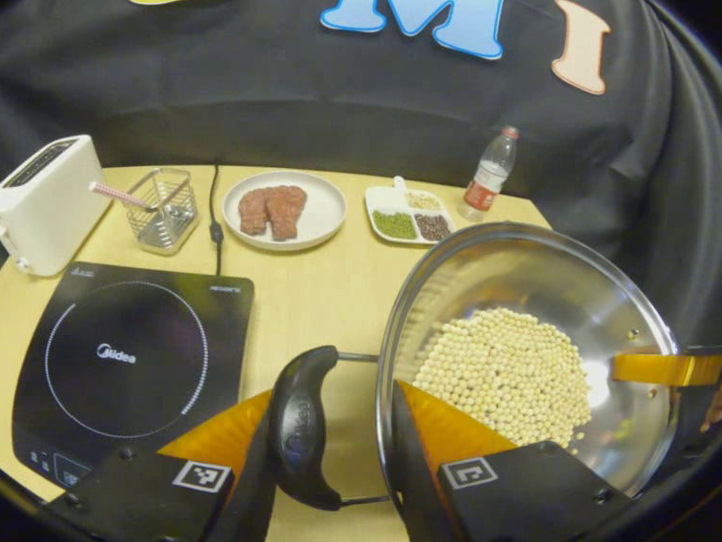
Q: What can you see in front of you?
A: My gripper is at a shiny metal pot holding pale round beans, over a light wooden table with an induction cooktop, a white toaster, a small wire basket, a plate of brown meat-like pieces, a divided dish and a plastic bottle.
Q: Estimate depth: point (153, 268). Measure in inches. Just the number.
A: 11.0
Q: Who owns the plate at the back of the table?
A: I can't tell from the photo who owns it.
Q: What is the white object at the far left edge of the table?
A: A toaster.
Q: Compare the depth of point (237, 146) and point (239, 80). Which is farther?
A: point (237, 146)
Q: How big is the depth gap between the round shiny metal pot @ (531, 289) and point (460, 362)? Measure in inches. Just the number.
A: 1.4
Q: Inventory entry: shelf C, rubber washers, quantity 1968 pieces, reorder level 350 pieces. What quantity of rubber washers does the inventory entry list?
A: 1968 pieces.
